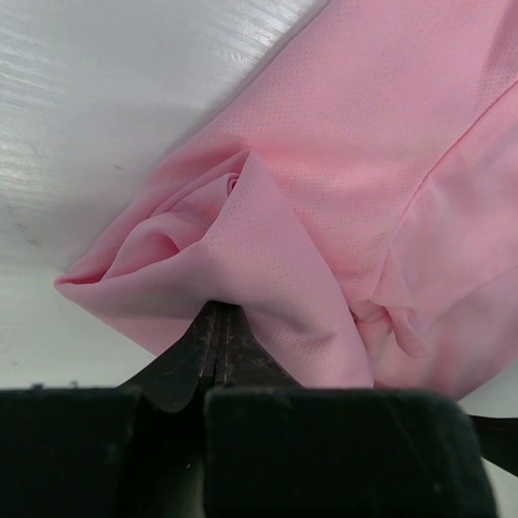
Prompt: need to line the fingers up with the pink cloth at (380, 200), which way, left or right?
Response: Right

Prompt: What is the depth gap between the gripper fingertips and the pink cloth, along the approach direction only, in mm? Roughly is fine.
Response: 45 millimeters

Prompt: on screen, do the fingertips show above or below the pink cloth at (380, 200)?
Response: Below

